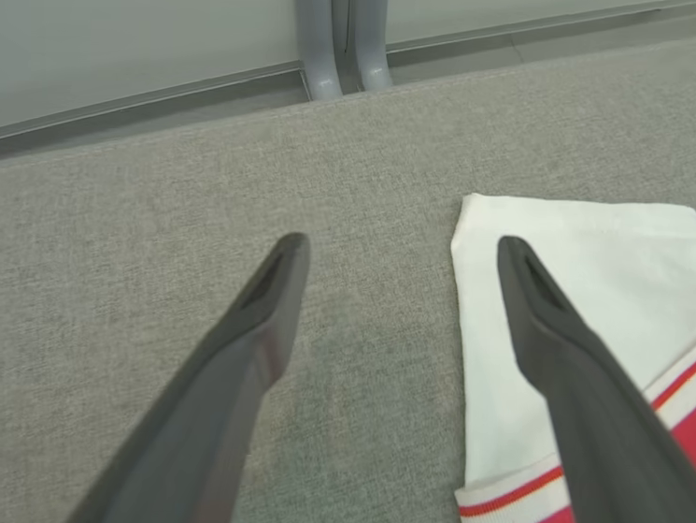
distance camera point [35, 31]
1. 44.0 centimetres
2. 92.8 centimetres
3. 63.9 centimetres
1
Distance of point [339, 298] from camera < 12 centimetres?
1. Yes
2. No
2
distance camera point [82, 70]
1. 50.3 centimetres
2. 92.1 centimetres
1
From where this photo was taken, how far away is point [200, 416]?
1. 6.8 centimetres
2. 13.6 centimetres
1
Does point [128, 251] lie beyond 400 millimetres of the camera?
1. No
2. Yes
1
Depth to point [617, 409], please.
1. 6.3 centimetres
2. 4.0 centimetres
1
